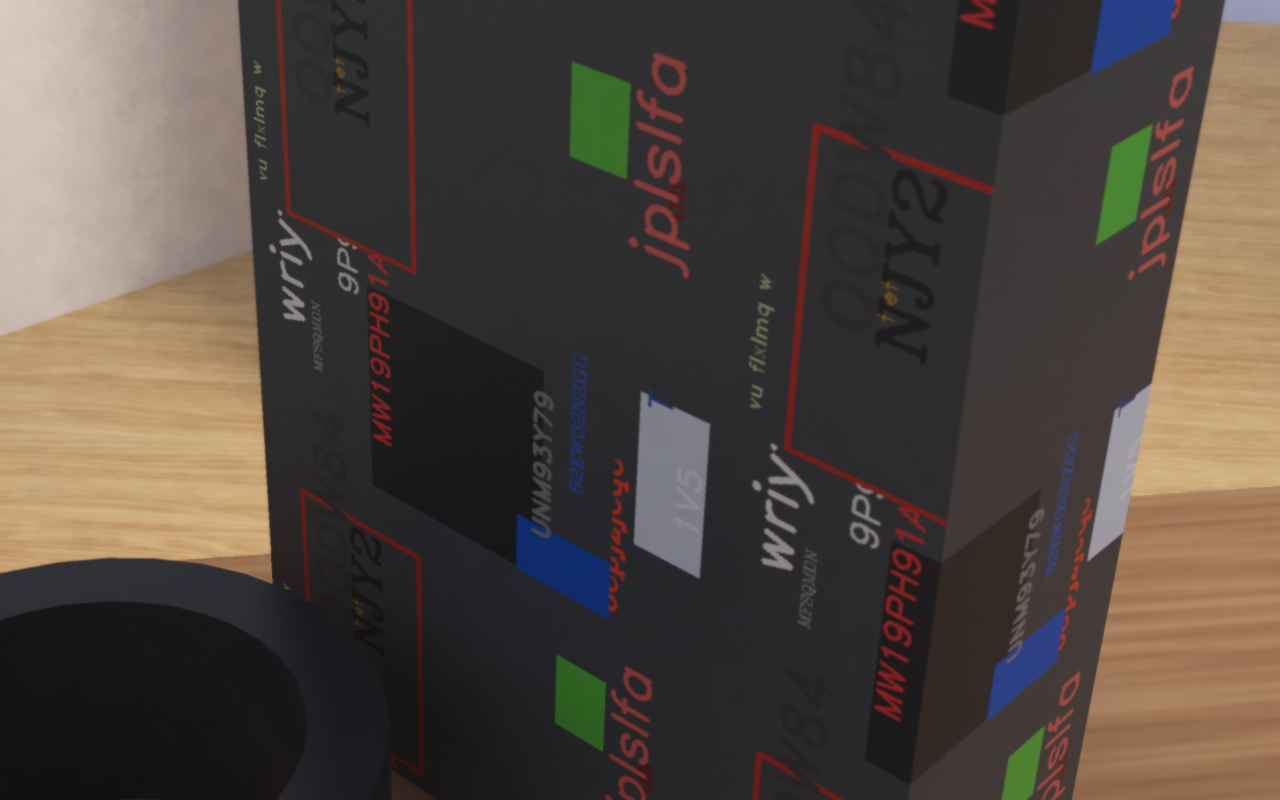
**What depth does the camera see the spot at <473, 97> at (cm)? Number only.**
33.5

**What's the spatial distance between the spot at <187, 636> and the spot at <823, 576> (cm)? Number only.**
13.3

**Please verify whether the lens is less than 70 cm from the spot at <823, 576>.**
yes

**What is the Euclidean distance between the spot at <1158, 368> and the spot at <358, 637> (cm)? Number only.**
325.0

